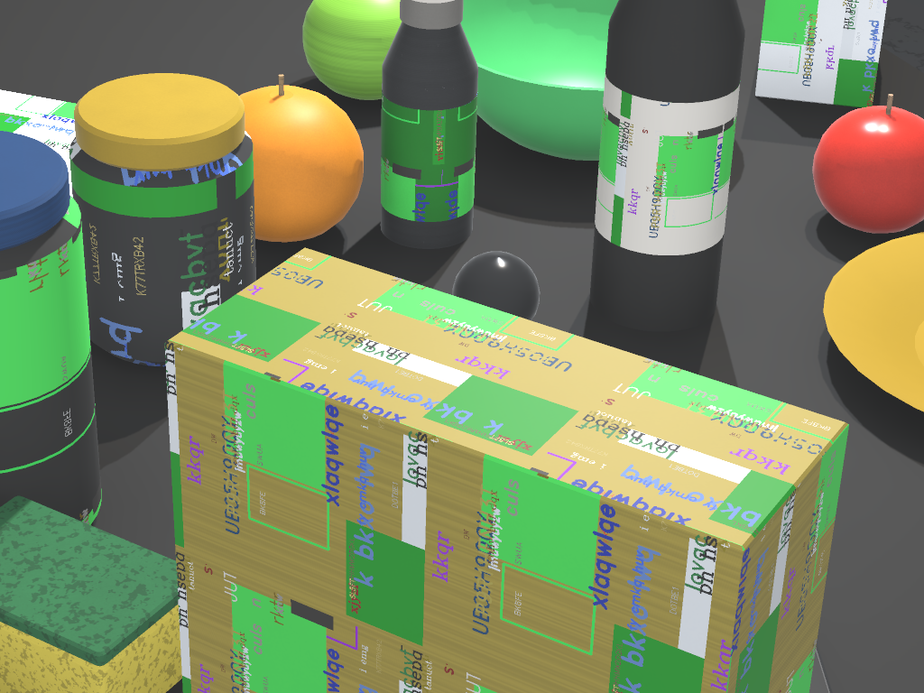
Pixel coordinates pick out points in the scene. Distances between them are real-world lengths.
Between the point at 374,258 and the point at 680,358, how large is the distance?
6.56 inches

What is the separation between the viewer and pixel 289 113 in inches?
38.39

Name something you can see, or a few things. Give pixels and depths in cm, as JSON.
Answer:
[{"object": "ball", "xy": [499, 283], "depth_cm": 91.5}, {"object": "bottle", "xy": [429, 128], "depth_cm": 97.9}]

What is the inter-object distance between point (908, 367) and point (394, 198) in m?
0.262

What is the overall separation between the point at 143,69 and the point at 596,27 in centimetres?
26.3

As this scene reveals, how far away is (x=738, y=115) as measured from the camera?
1161mm

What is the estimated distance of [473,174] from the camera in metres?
1.011

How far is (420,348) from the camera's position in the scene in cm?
54.2

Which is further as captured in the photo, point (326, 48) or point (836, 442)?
point (326, 48)

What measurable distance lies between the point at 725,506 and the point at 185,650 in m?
0.186

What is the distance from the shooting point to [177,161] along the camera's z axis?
85.8 centimetres

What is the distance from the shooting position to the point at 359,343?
21.38 inches

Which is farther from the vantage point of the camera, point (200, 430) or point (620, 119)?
point (620, 119)

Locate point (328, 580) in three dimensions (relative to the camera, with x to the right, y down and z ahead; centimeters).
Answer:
(-3.6, 6.2, 54.8)

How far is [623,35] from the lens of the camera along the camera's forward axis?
0.890 meters

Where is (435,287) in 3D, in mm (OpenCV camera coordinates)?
(-13, -28, 980)

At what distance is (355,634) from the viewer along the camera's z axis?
21.74 inches

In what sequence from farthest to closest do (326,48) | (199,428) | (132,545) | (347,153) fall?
(326,48), (347,153), (132,545), (199,428)
